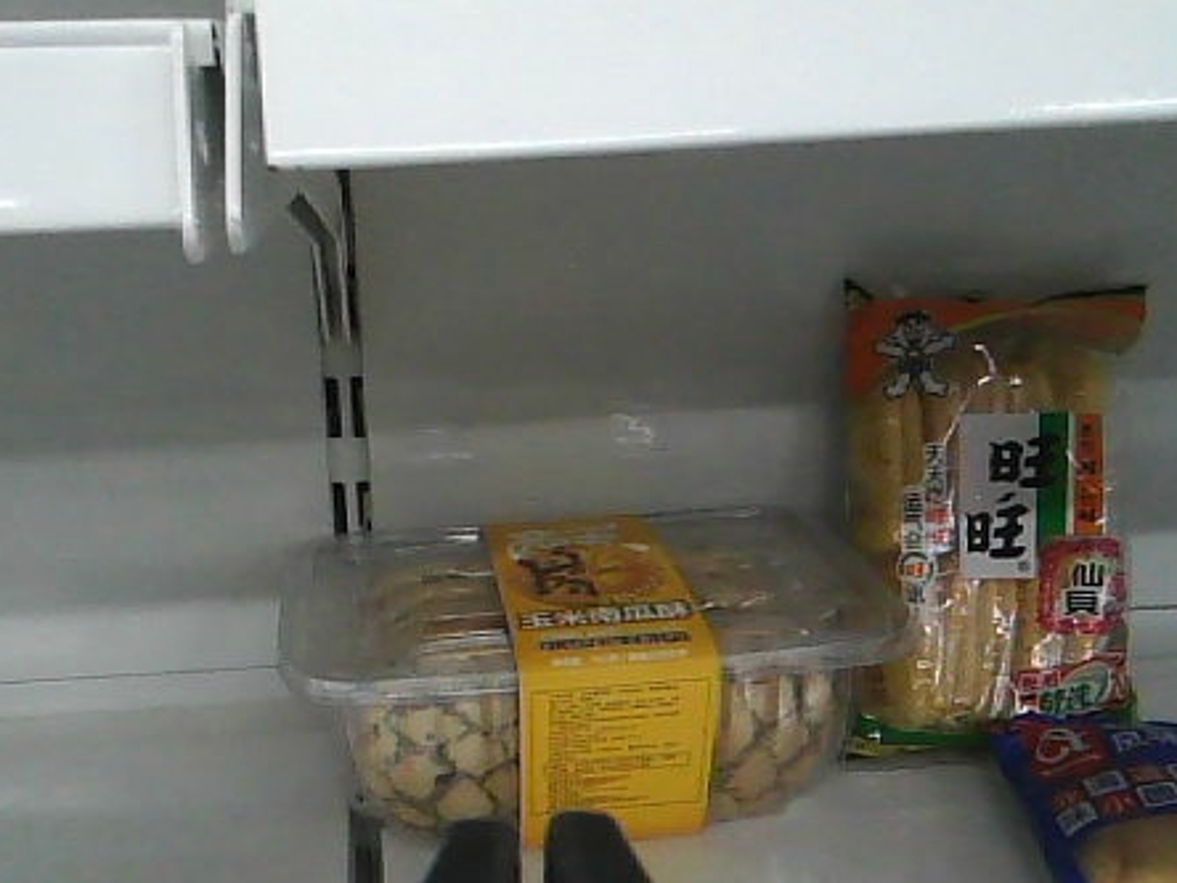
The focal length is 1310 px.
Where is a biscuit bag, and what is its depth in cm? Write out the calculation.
Pixel: (979, 483)
Opposite edges: (988, 727), (995, 300)
Size in pixels = √((995 - 988)² + (727 - 300)²) = 427 px
Actual size ≈ 18.3 cm
Distance from the camera = focal length × actual size / size in pixels = 1310 × 18.3 / 427 = 56.1 cm
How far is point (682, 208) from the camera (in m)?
0.561
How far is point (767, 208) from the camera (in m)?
0.565
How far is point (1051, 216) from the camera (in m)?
0.578
